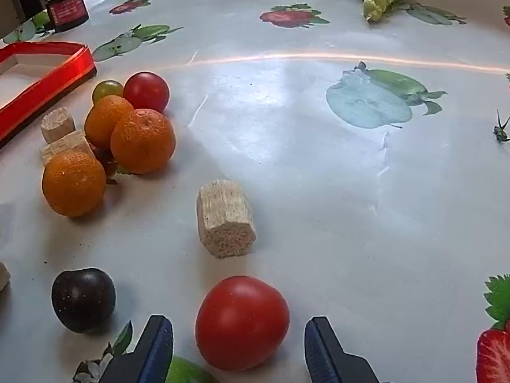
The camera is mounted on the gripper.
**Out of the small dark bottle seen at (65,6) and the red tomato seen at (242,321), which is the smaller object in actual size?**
The red tomato

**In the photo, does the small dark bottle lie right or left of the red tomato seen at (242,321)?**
Left

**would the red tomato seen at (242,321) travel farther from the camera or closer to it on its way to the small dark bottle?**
Farther

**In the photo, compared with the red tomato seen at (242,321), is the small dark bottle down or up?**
Up

